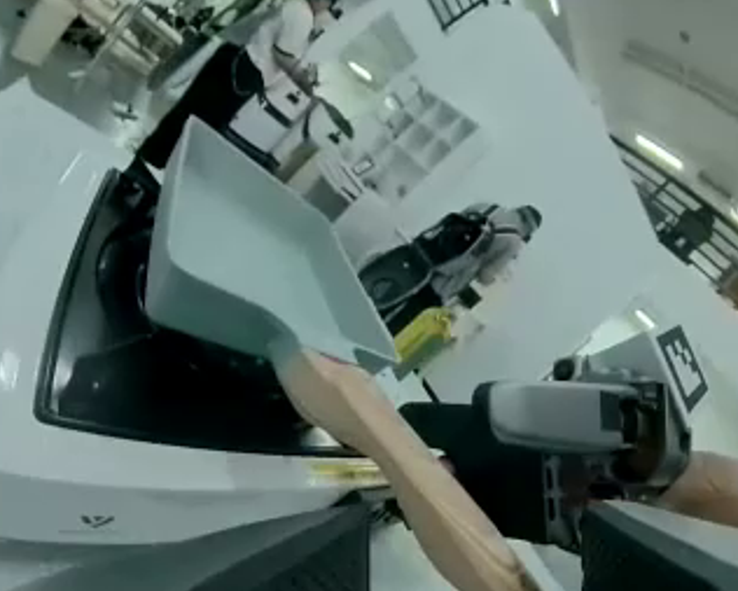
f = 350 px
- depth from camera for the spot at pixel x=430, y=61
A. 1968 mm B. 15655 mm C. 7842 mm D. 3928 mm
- D. 3928 mm
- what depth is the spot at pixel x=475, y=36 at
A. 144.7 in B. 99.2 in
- A. 144.7 in
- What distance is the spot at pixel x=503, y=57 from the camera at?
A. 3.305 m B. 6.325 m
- A. 3.305 m
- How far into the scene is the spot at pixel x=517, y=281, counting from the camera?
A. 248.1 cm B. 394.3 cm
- A. 248.1 cm
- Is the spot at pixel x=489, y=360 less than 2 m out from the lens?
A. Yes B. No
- B. No
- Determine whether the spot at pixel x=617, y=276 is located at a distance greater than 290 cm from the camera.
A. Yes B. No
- B. No
